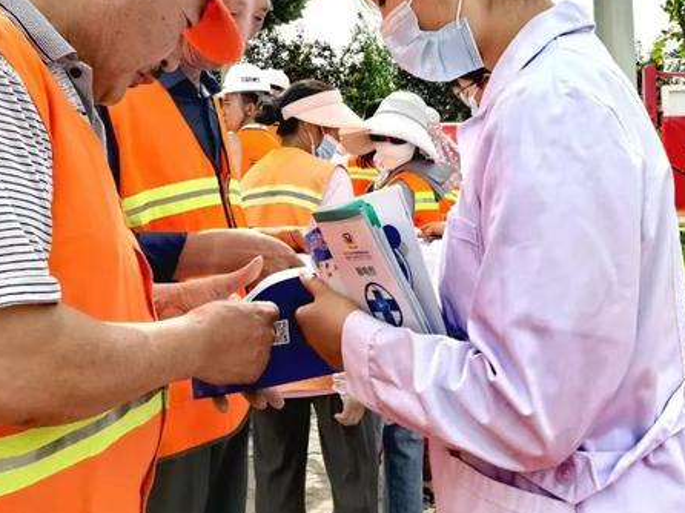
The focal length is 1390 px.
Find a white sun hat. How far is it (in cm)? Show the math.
Pixel: (395, 125)
Opposite edges: (340, 137), (438, 114)
Size in pixels = sqrt((438 - 340)**2 + (137 - 114)**2) = 101 px
Physical size ~ 23.0 cm
Distance from the camera = focal length * physical size / size in pixels = 1390 * 23.0 / 101 = 316.5 cm
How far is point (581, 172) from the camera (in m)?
1.210
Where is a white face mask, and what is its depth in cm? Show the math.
Pixel: (432, 45)
Opposite edges: (398, 5), (463, 74)
Size in pixels = sqrt((463 - 398)**2 + (74 - 5)**2) = 95 px
Physical size ~ 9.7 cm
Distance from the camera = focal length * physical size / size in pixels = 1390 * 9.7 / 95 = 141.9 cm
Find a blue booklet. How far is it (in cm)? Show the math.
Pixel: (286, 340)
Opposite edges: (257, 389), (303, 268)
Size in pixels = sqrt((303 - 257)**2 + (389 - 268)**2) = 129 px
Physical size ~ 13.3 cm
Distance from the camera = focal length * physical size / size in pixels = 1390 * 13.3 / 129 = 143.3 cm
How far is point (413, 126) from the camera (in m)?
3.105
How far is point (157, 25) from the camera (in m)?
1.361
